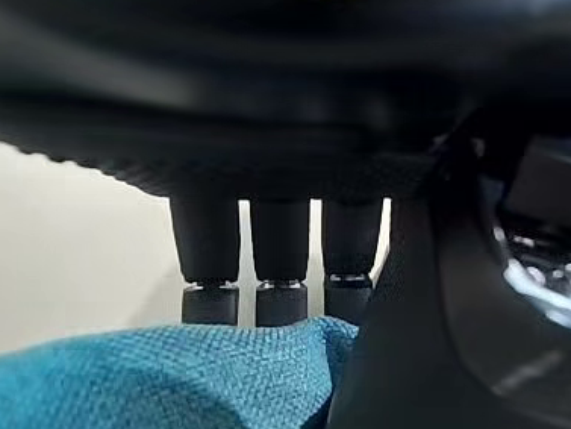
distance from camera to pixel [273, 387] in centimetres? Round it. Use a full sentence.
Along the camera's viewing axis, pixel [273, 387] is 9 centimeters out.

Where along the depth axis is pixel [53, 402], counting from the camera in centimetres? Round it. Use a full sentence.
Seen from the camera, pixel [53, 402] lies at a depth of 9 centimeters.

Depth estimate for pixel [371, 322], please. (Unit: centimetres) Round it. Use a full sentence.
The z-distance from the camera to pixel [371, 322] is 8 centimeters.

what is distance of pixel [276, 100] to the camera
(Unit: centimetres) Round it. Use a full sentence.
Relative to the camera, pixel [276, 100] sits at a depth of 7 centimeters.

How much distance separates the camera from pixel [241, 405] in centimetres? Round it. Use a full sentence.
The range from the camera to pixel [241, 405] is 9 centimeters.

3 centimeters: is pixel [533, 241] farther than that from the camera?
Yes.

